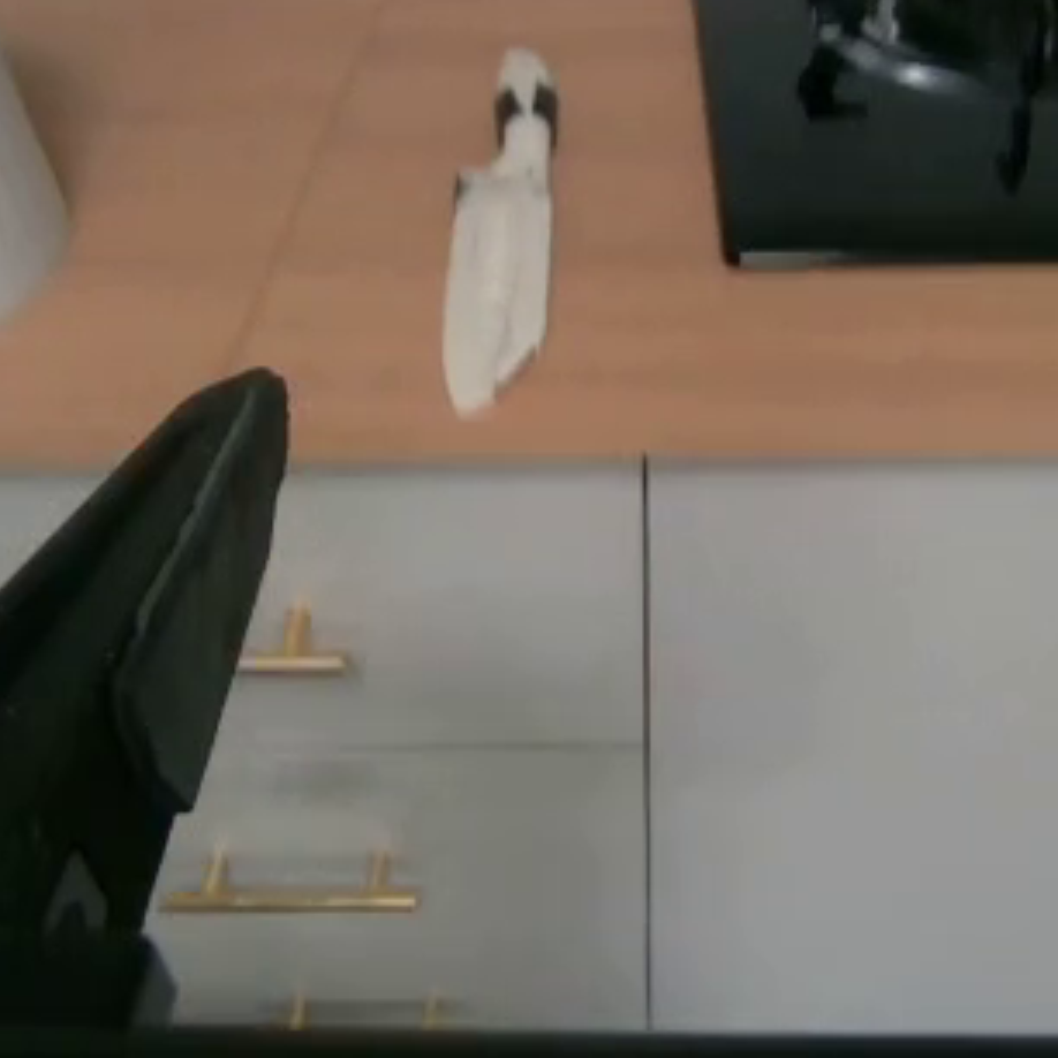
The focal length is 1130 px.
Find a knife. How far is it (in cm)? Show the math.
Pixel: (496, 278)
Edges: (451, 230), (551, 236)
Size in the image = sqrt((551 - 451)**2 + (236 - 230)**2) = 100 px
True size ~ 4.2 cm
Distance from the camera = focal length * true size / size in the image = 1130 * 4.2 / 100 = 47.5 cm
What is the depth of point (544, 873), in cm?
69.2
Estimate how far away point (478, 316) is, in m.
0.422
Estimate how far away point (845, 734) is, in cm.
57.0
